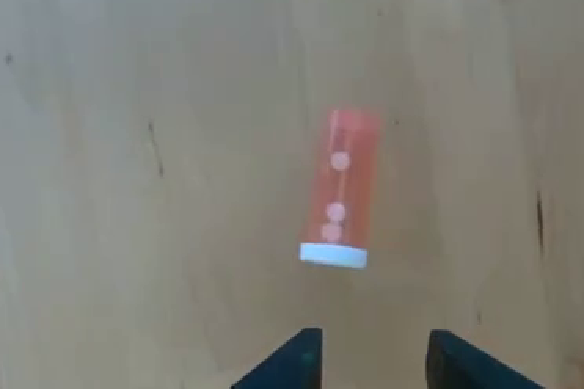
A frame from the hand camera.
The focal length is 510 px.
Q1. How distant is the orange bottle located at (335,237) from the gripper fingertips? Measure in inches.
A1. approximately 4.4 inches

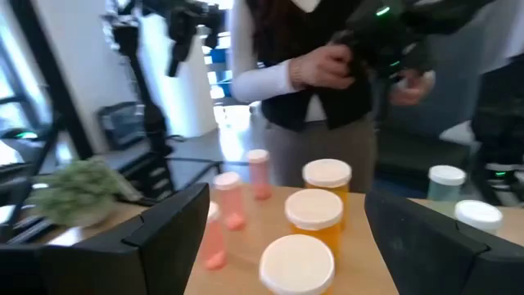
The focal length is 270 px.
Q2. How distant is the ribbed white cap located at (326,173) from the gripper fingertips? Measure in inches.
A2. approximately 8.8 inches

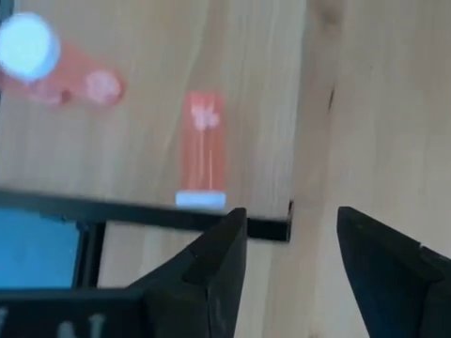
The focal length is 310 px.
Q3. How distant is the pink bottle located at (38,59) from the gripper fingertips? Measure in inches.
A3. approximately 5.1 inches

